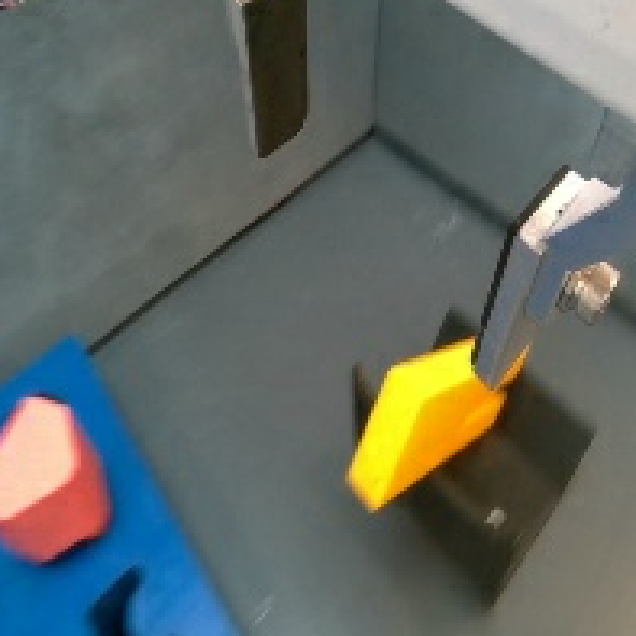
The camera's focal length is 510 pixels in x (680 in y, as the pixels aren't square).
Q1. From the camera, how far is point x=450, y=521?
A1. 29.4 cm

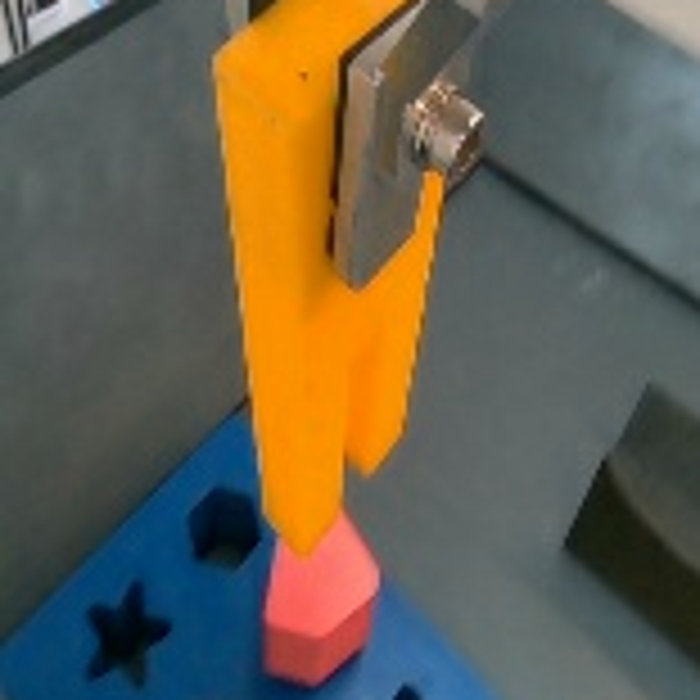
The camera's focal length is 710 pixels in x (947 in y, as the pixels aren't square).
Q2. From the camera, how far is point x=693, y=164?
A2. 60.2 cm

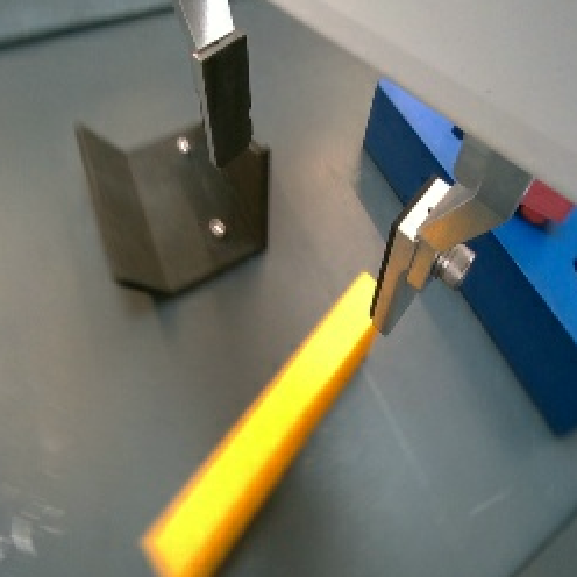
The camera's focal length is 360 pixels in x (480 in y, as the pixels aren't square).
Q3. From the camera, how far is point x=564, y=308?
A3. 21.4 cm

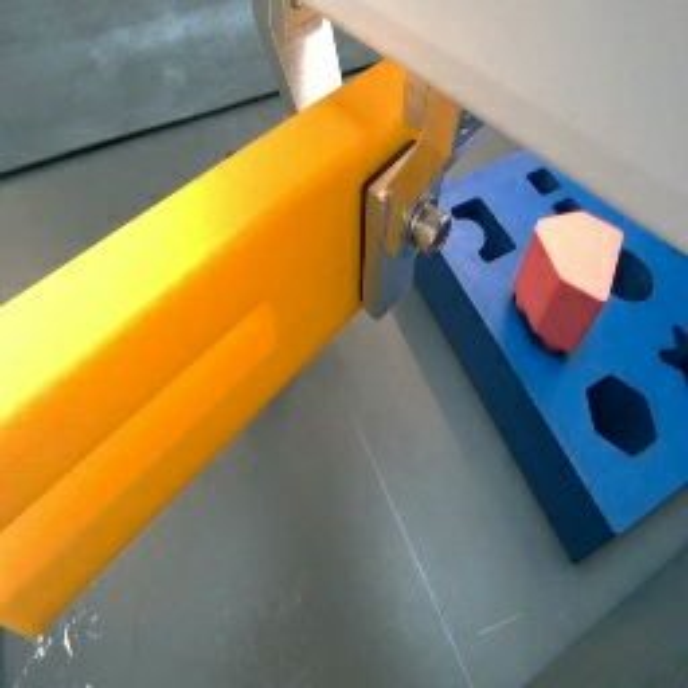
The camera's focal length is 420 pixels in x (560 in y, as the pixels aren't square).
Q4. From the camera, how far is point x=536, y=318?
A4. 27.5 cm

